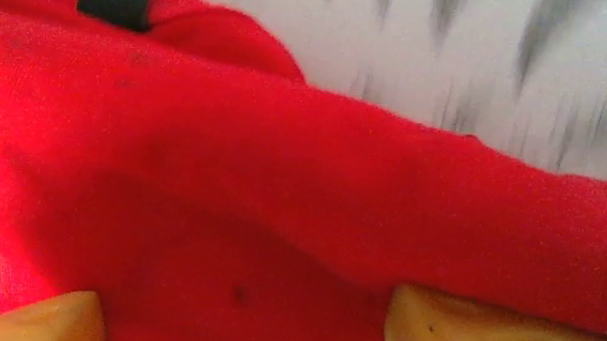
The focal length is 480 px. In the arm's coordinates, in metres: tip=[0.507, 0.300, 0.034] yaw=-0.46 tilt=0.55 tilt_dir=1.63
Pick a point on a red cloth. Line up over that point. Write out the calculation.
Red cloth: at (40, 152)
Where the gripper would land: (249, 311)
Gap right in the image ≈ -0.035 m
Gap up in the image ≈ 0.032 m
Image right, in the arm's axes = (cos(yaw), sin(yaw)) = (cos(-0.46), sin(-0.46)) = (0.896, -0.444)
Image up, in the arm's axes = (-sin(yaw), cos(yaw)) = (0.444, 0.896)
Move = gap right * image right + gap up * image up = -0.035 * (0.896, -0.444) + 0.032 * (0.444, 0.896) = (-0.017, 0.044) m
Target = tip + move = (0.507, 0.300) + (-0.017, 0.044) = (0.490, 0.344) m
Distance to move = sqrt((-0.017)^2 + 0.044^2) = 0.047 m
Lined up already (within 0.02 m)? 0.047 >= 0.02, so no
